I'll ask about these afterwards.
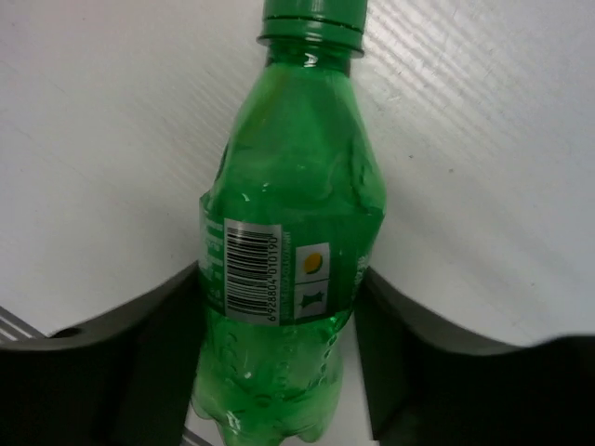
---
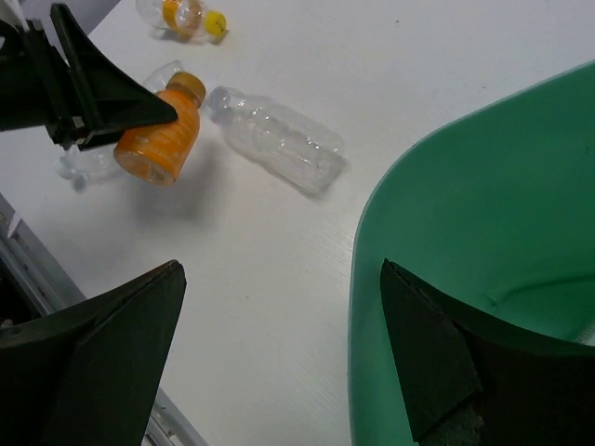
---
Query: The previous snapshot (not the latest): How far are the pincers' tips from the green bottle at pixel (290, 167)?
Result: 60 mm
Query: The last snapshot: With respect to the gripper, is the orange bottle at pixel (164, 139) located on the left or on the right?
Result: Left
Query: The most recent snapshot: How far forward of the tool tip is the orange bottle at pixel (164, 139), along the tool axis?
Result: 203 mm
